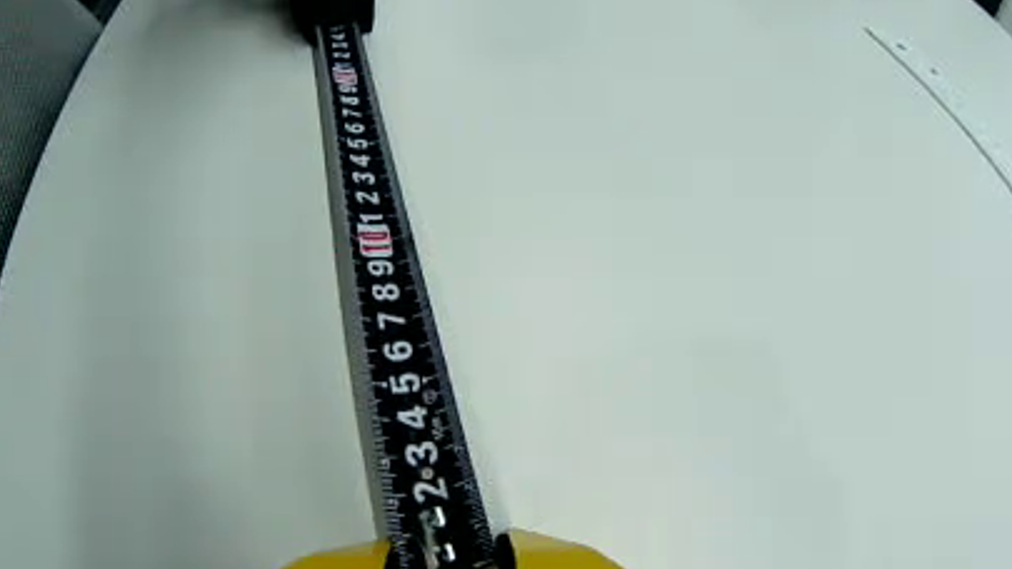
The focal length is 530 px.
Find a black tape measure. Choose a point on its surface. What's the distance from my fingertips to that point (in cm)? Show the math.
Where the fingertips would meet: at (448, 532), depth ~ 12.5 cm
Black tape measure: at (416, 445), depth ~ 12.8 cm
Forward = object depth - fingertip depth = 12.8 - 12.5 = 0.3 cm
Right of the fingertips ~ -0.8 cm
Down from the fingertips ~ -2.3 cm
Distance = sqrt(forward**2 + right**2 + down**2) = sqrt(0.3**2 + (-0.8)**2 + (-2.3)**2) = 2.5 cm
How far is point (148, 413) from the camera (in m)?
0.151
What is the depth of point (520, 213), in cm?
18.6
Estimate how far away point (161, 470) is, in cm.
14.1
